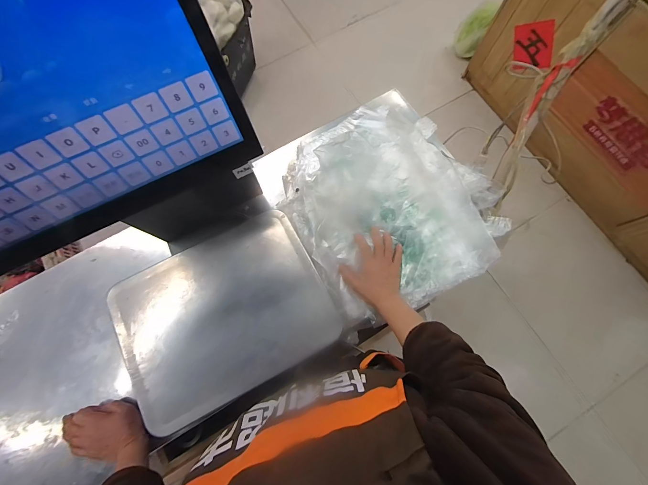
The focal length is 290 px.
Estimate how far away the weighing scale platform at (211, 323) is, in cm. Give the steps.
Opposite edges: (126, 369), (317, 273)
Actual size ~ 41.4 cm
Apparent size = sqrt((317 - 126)**2 + (369 - 273)**2) = 214 px
Distance from the camera = focal length * actual size / apparent size = 290 * 41.4 / 214 = 56.1 cm
